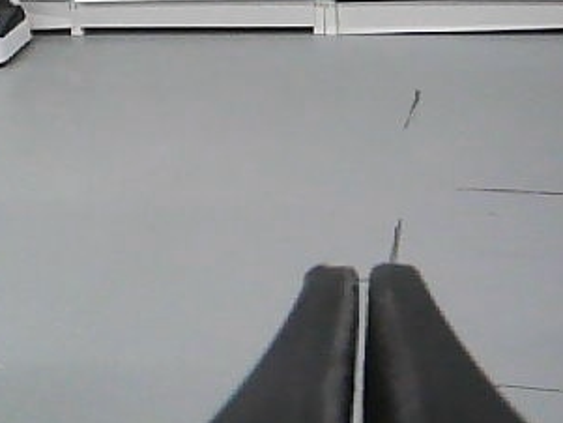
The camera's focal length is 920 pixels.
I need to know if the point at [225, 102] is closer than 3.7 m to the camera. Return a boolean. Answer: true
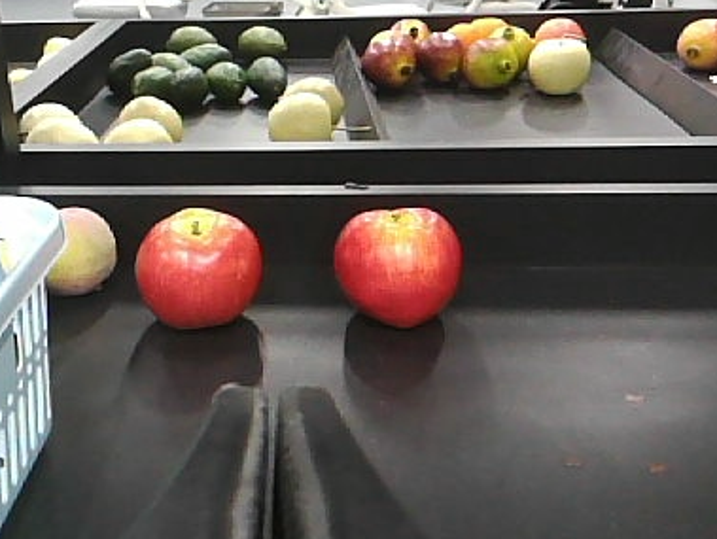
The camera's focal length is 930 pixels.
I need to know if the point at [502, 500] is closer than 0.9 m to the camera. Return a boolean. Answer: true
